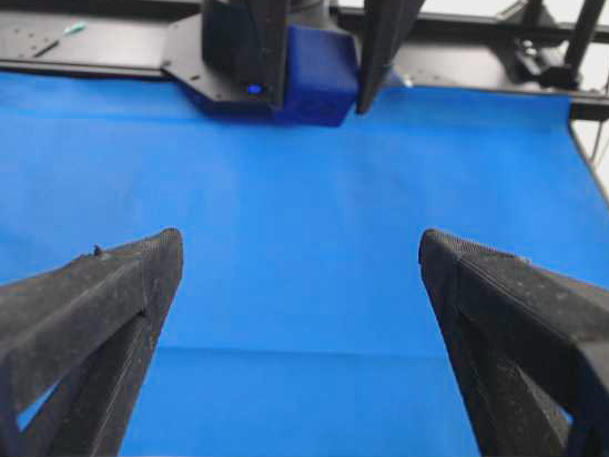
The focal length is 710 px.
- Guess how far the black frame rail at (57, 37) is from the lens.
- 77.2 cm
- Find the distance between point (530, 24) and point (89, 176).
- 55.7 cm
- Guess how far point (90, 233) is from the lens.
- 55.6 cm
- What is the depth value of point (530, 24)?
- 85.0 cm
